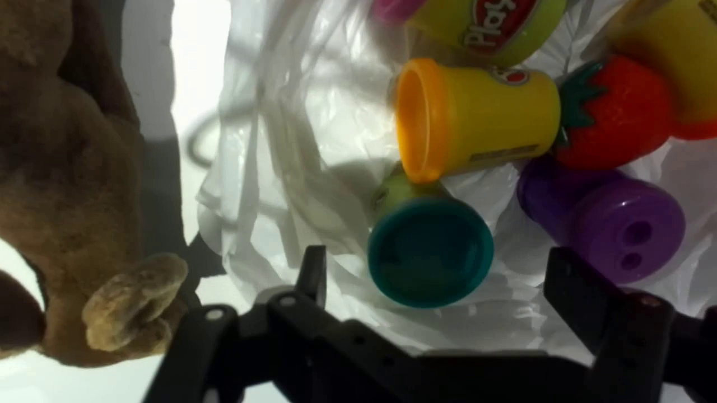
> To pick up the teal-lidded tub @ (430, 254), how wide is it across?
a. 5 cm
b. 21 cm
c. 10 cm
a.
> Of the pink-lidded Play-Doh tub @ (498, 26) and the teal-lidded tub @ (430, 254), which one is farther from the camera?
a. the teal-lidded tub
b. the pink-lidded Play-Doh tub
a.
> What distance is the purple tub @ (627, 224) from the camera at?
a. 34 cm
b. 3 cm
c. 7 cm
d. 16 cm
d.
